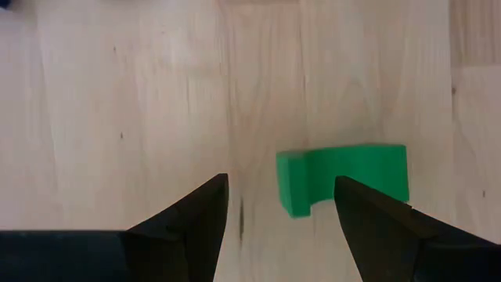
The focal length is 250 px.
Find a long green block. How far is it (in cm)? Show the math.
Position in the image: (373, 164)
Endpoints: (278, 185), (407, 174)
Size in pixels = sqrt((407 - 278)**2 + (185 - 174)**2) = 129 px
Real size ~ 7.0 cm
Distance from the camera = focal length * real size / size in pixels = 250 * 7.0 / 129 = 13.6 cm
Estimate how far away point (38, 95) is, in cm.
13.2
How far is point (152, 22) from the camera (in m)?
0.137
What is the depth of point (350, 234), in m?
0.091
